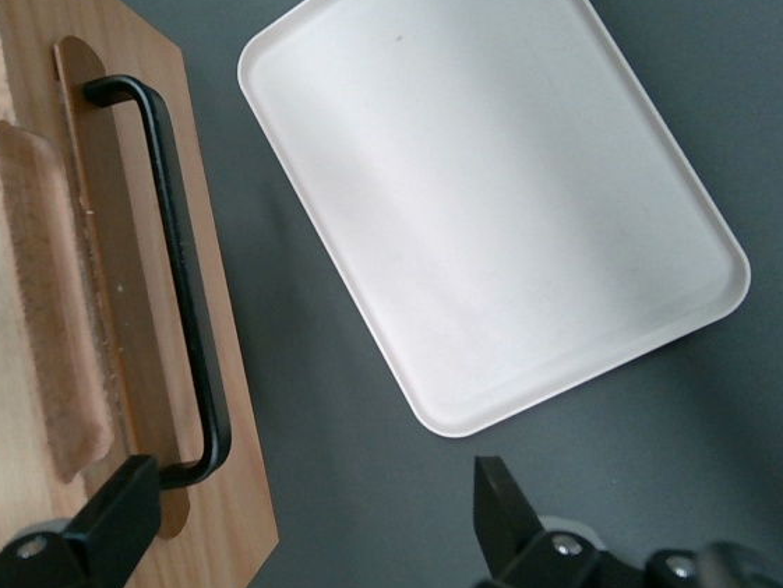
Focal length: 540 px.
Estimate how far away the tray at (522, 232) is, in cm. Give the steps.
True span ≈ 27.3 cm
Opposite edges: (329, 251), (638, 85)
Span in pixels = √((638 - 329)² + (251 - 85)²) = 351 px
Depth = focal length × true span / span in pixels = 540 × 27.3 / 351 = 42.0 cm
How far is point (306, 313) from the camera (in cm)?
47.7
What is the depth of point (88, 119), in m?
0.213
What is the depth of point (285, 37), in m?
0.472
